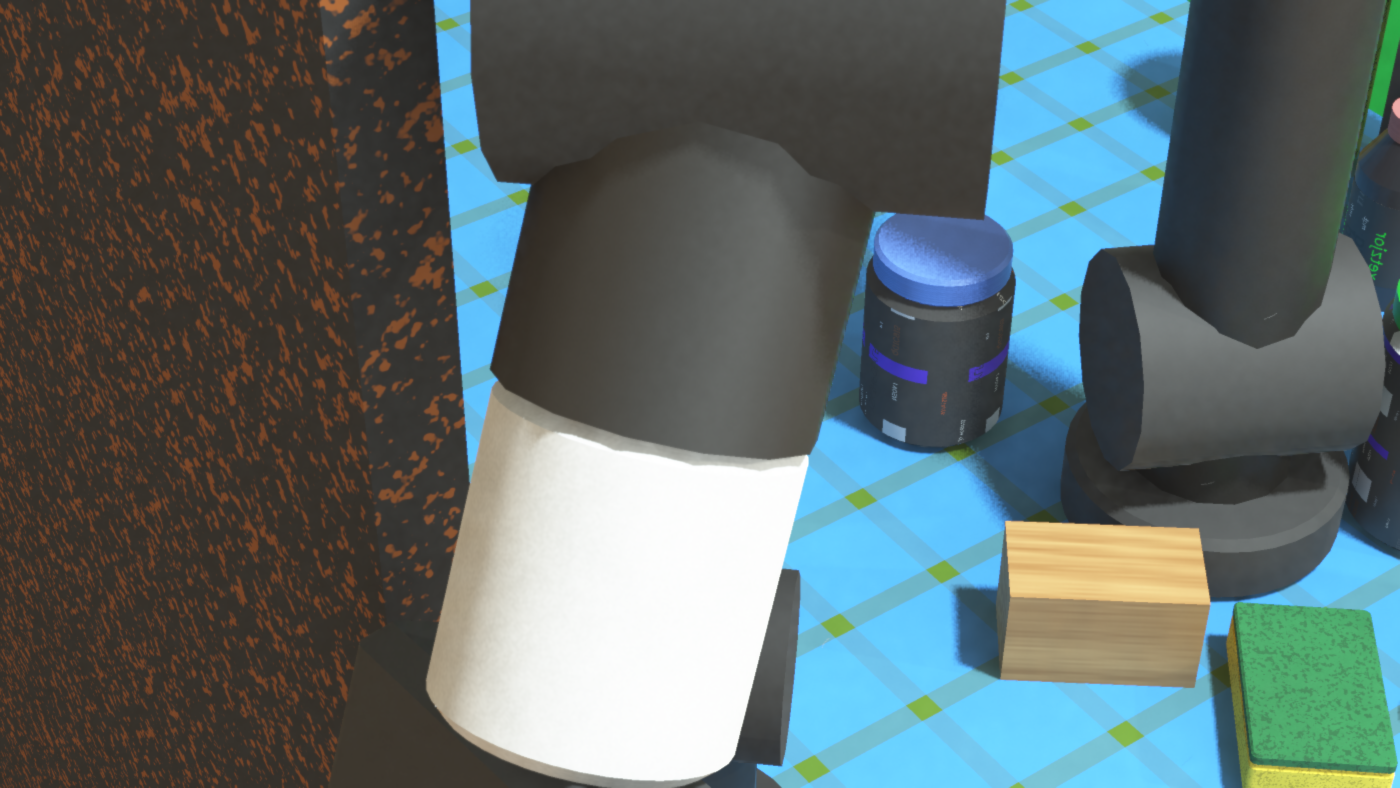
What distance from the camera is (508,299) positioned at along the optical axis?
1.246ft

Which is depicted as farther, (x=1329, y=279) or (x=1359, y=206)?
(x=1359, y=206)

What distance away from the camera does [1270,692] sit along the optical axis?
99.4 centimetres

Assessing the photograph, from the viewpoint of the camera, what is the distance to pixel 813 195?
1.176ft

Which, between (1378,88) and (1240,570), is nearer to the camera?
(1240,570)

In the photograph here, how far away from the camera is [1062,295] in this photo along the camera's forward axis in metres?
1.25

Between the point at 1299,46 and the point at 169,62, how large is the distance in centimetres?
58.4

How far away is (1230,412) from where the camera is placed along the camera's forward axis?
3.346 ft

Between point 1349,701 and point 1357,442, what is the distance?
12.1cm

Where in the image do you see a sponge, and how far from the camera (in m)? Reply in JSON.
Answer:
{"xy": [1309, 698], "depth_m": 0.992}

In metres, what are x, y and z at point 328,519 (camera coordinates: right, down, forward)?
(-0.072, 0.024, 0.466)

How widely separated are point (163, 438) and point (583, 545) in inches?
8.14

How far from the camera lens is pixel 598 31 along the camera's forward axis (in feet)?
1.13

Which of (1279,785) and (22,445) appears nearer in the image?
(22,445)

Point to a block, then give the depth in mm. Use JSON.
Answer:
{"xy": [1101, 604], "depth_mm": 1003}

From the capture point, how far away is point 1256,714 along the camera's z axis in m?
0.98

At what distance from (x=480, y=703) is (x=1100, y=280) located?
72.1cm

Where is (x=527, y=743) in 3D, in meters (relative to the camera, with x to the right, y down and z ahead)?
(-0.027, 0.054, 0.373)

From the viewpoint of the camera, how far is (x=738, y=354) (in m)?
0.36
